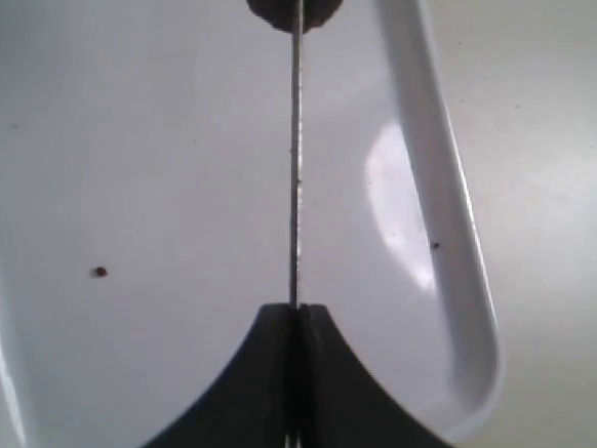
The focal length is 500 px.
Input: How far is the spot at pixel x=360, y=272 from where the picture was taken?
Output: 20.1cm
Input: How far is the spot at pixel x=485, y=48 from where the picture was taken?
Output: 24.7cm
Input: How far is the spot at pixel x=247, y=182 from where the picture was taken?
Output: 18.1cm
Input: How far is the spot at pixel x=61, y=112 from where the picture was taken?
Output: 15.3cm
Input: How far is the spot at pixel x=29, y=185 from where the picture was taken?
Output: 14.8cm
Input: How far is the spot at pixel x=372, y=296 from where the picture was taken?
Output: 20.4cm
